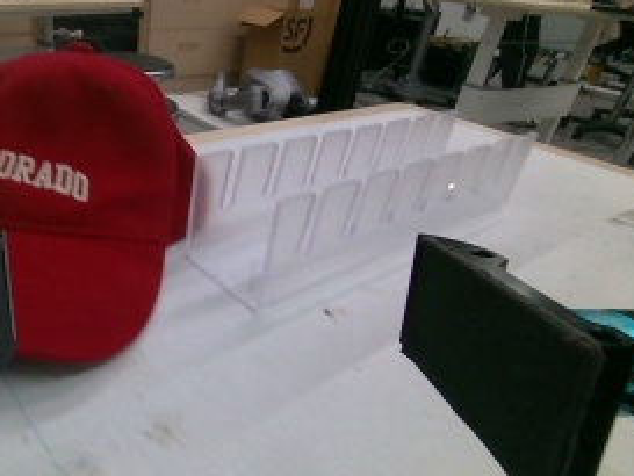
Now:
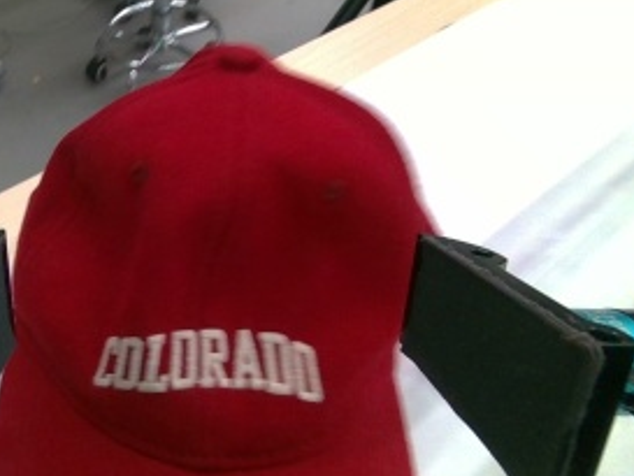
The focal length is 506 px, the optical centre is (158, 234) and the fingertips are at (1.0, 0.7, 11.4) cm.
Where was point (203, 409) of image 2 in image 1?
[10, 190]
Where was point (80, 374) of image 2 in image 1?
out of view
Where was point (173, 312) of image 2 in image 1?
[4, 140]
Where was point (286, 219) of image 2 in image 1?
[79, 103]
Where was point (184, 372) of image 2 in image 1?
[3, 169]
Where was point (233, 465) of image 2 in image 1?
[23, 226]
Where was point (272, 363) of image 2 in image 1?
[60, 179]
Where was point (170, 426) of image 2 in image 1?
out of view
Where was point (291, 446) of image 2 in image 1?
[62, 224]
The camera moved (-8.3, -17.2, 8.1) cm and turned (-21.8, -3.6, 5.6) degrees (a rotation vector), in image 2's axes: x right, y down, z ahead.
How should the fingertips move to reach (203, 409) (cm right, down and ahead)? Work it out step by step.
Same point in image 1: (10, 190)
Lens distortion: small
With the camera's turn undone = (10, 190) rotated by (21.8, 3.6, -5.6) degrees = (16, -3)
Parallax in y = -3 - 409 = -412 px
Pixels from centre = -3 - 234 = -237 px
Depth = (focal length * move down - pixels from centre * move ahead) / parallax = (506 * (-17.2) - (-237) * 8.1) / (-412) = (-8703.2 - (-1919.7)) / (-412) = -6783.5 / (-412) = 16.5 cm
Right of the camera = (x - centre x) * depth / focal length = (203 - 158) * 16.5 / 506 = 1.5 cm
Down from the camera = (y - centre y) * depth / focal length = (409 - 234) * 16.5 / 506 = 5.7 cm
From the fingertips = (right, down, depth) - fingertips = (1.5, 5.7, 16.5) - (1.0, 0.7, 11.4) = (0.5, 5.0, 5.1) cm
Is that point where the fingertips would close? no
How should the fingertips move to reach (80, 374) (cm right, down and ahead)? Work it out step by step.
Same point in image 1: out of view, so can't triangulate
Estimated depth ≈ 17.5 cm
Right of the camera = (x - centre x) * depth / focal length = (80 - 158) * 17.5 / 506 = -2.7 cm
Down from the camera = (y - centre y) * depth / focal length = (374 - 234) * 17.5 / 506 = 4.8 cm
From the fingertips = (right, down, depth) - fingertips = (-2.7, 4.8, 17.5) - (1.0, 0.7, 11.4) = (-3.7, 4.1, 6.1) cm
Is that point where the fingertips would close? no
